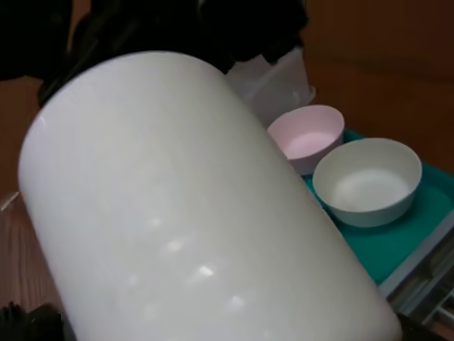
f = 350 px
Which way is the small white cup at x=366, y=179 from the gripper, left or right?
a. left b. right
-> b.
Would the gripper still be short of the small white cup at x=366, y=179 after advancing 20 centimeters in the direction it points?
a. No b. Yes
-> b.
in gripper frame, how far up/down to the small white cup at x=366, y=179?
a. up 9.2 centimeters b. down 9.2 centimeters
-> b.
